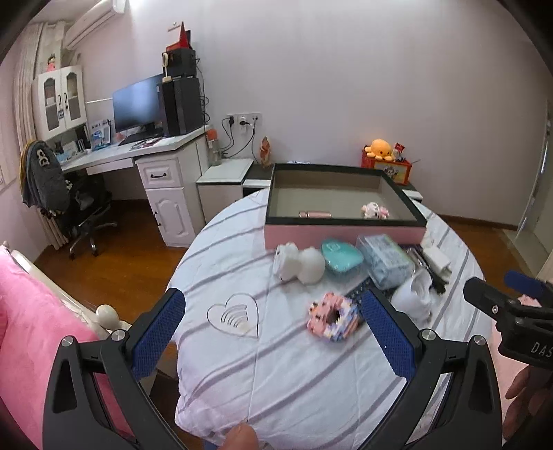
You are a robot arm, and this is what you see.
| distance camera to pixel column 103, row 324 (inches) | 14.7 |
| pixel column 335, row 58 camera range (inches) | 40.4 |
| pixel column 177, row 164 or pixel column 238, row 279 in front | pixel column 238, row 279 |
| viewer distance to pixel column 263, row 272 (inches) | 11.9 |
| closest to lens, pixel column 335, row 177 or pixel column 278, row 94 | pixel column 335, row 177 |
| point-to-point distance pixel column 278, row 94–pixel column 177, row 164 (inches) | 32.0 |
| true distance pixel column 335, row 58 to pixel column 335, row 177 (inches) | 45.2 |
